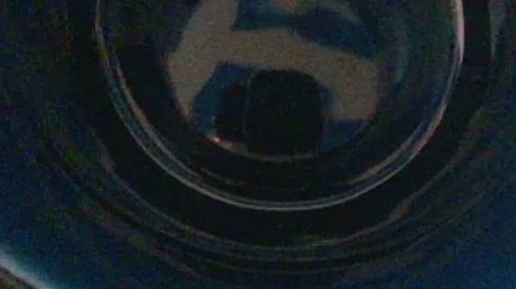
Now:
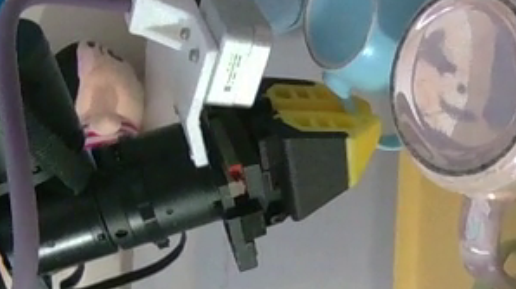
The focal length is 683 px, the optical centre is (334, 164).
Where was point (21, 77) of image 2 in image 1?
moved
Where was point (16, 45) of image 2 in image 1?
moved
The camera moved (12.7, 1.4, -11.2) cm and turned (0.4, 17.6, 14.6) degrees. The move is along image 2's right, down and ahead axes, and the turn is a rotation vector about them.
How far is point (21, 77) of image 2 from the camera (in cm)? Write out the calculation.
Same point in image 1: it moved, so can't triangulate
Depth: about 27.7 cm
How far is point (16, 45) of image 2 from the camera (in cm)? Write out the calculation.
Same point in image 1: it moved, so can't triangulate
Depth: about 27.0 cm
